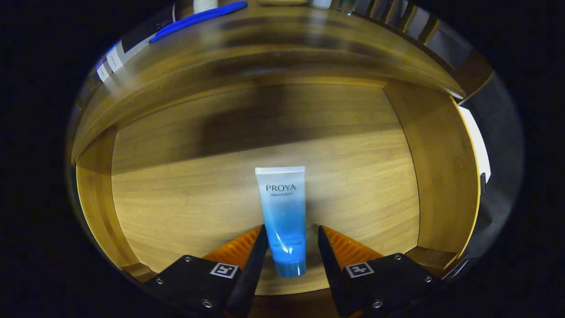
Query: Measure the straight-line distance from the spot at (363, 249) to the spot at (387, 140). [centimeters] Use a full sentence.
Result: A string stretched from the spot at (363, 249) to the spot at (387, 140) would measure 14.4 centimeters.
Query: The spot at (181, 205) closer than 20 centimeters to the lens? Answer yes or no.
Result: yes
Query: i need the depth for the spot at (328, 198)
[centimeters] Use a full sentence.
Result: The photo places the spot at (328, 198) at a depth of 14.5 centimeters.
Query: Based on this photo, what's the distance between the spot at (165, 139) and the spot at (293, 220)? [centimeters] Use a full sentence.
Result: From the spot at (165, 139) to the spot at (293, 220) it is 17.7 centimeters.
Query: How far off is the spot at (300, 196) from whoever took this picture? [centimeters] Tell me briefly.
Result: The spot at (300, 196) is at a depth of 11.8 centimeters.
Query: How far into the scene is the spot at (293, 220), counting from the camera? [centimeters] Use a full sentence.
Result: The range from the camera to the spot at (293, 220) is 11.4 centimeters.
